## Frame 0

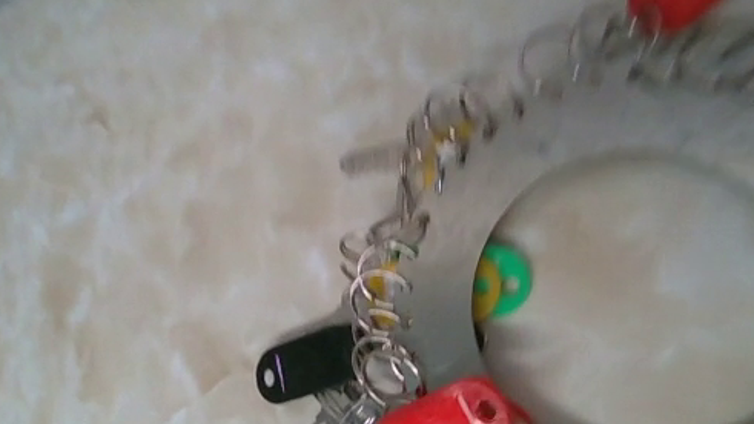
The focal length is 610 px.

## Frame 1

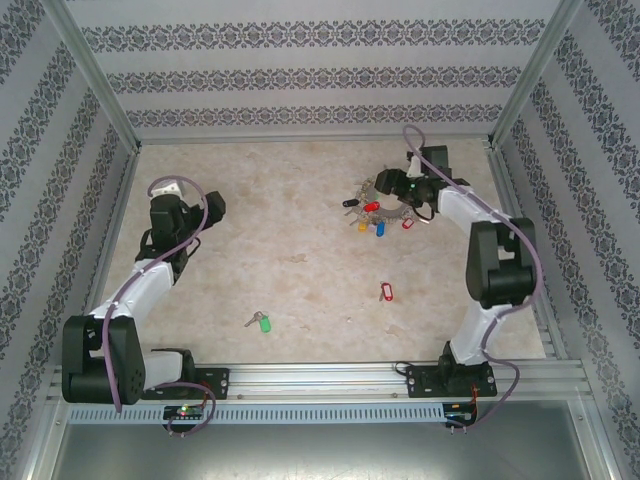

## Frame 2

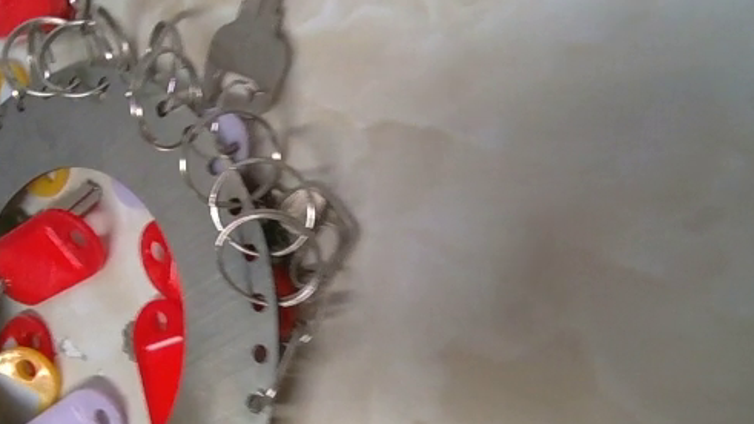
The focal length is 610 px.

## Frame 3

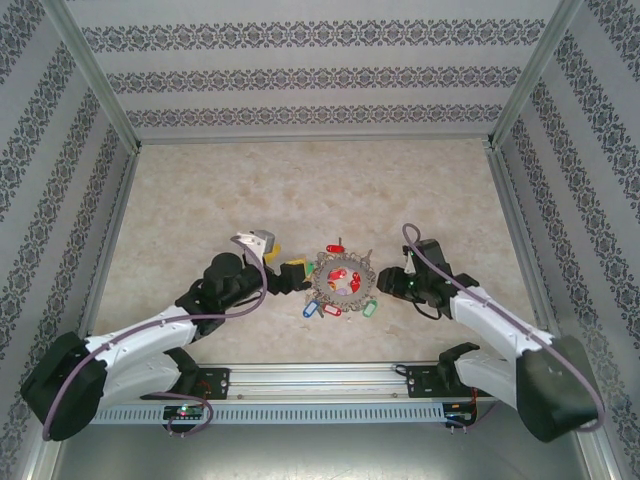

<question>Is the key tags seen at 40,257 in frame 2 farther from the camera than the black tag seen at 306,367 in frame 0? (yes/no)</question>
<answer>No</answer>
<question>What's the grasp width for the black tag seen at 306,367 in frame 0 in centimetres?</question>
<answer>2.2</answer>
